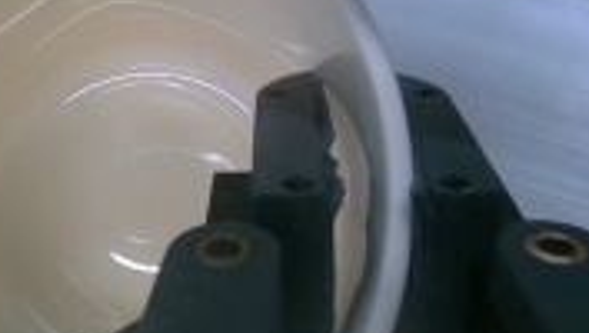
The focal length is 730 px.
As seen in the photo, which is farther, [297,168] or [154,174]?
[154,174]

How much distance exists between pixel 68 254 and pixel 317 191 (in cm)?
11.5

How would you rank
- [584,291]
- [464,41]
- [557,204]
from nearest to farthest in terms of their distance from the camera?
[584,291] → [557,204] → [464,41]

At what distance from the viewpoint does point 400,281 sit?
8.3 centimetres

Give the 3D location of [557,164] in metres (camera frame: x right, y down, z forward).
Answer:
(0.074, -0.001, 0.205)

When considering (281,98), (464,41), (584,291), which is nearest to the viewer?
(584,291)

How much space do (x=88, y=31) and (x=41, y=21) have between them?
0.036 feet

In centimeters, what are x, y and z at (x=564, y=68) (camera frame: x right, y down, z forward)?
(8.3, -3.0, 22.2)

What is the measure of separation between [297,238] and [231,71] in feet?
0.320

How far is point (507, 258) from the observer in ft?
0.233

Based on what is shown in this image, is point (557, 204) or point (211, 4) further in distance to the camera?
point (557, 204)

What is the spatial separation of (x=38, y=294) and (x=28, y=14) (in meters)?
0.066

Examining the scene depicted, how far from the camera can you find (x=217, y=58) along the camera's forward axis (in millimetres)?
170

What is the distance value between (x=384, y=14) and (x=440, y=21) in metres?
0.018

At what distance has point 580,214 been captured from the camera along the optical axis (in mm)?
198

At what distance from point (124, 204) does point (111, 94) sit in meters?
0.027

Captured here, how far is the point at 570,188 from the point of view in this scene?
201 millimetres

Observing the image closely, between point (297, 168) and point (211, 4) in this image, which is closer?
point (297, 168)

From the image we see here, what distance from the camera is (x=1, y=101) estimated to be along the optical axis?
6.77 inches

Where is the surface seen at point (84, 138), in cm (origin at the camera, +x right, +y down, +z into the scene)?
(-5.2, -0.7, 17.9)

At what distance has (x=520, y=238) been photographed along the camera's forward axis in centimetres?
7.4

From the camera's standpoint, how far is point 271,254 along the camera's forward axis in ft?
0.235

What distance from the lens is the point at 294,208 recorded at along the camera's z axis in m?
0.079
